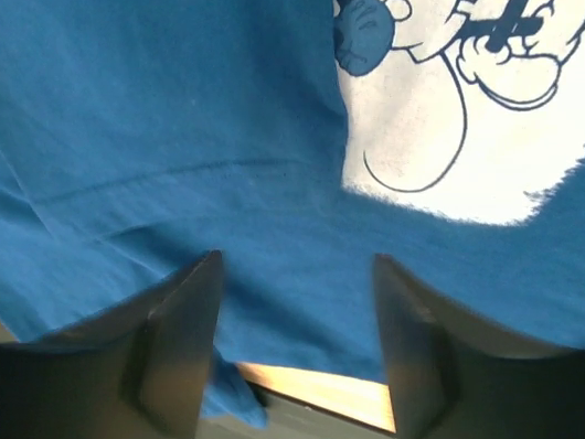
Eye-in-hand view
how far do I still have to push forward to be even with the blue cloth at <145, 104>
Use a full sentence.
The remaining forward travel before the fingers are even with the blue cloth at <145, 104> is 0.062 meters.

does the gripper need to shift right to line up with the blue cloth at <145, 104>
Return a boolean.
false

